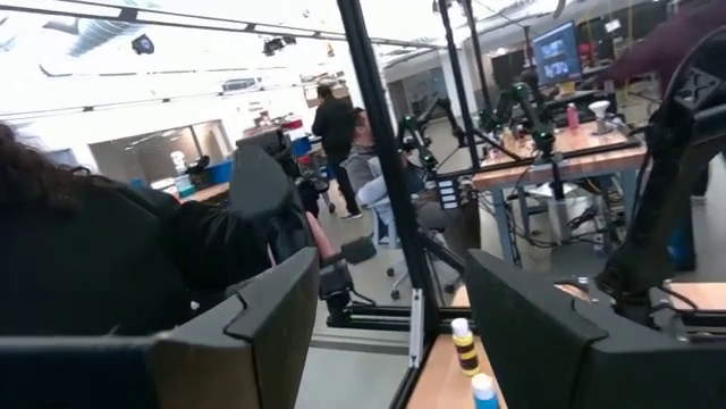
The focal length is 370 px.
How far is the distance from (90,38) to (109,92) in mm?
1046

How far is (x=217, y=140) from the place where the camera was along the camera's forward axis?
5.012 m

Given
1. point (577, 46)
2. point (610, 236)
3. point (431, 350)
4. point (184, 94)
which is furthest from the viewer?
point (184, 94)

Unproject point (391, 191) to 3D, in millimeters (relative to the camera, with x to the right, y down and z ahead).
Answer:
(61, -21, 724)

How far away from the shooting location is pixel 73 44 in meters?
3.694

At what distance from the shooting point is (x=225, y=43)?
16.428 ft

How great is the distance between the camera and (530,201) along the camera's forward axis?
3.173 metres

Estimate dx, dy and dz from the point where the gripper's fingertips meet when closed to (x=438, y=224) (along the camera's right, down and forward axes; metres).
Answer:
(0.459, 0.115, 2.130)

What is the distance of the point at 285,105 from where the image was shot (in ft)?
17.464

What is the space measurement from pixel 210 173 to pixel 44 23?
191.5 centimetres

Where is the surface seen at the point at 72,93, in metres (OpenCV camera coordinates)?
(-3.365, -1.261, 4.252)

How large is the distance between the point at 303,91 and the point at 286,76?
310mm

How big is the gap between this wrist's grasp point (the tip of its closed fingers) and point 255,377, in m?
0.057

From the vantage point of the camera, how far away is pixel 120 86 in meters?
4.526

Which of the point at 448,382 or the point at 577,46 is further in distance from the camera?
the point at 577,46

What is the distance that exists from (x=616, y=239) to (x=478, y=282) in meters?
2.378

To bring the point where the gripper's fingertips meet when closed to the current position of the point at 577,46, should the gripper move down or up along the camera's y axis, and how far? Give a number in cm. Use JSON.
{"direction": "up", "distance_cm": 117.0}

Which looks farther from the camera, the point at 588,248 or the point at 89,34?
the point at 89,34

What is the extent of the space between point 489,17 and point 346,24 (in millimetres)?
5060

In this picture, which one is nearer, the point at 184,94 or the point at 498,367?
the point at 498,367

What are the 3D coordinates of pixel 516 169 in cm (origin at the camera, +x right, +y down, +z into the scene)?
(79.1, -16.4, 186.8)

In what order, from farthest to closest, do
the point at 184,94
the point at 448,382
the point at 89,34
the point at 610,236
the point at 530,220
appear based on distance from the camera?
the point at 184,94, the point at 89,34, the point at 530,220, the point at 610,236, the point at 448,382

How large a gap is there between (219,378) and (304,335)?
0.139ft

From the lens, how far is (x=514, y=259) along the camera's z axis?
6.485 ft

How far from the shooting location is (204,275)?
558 mm

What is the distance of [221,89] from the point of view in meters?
5.085

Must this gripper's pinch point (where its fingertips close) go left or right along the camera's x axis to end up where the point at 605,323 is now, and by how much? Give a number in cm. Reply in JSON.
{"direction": "right", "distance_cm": 3.2}
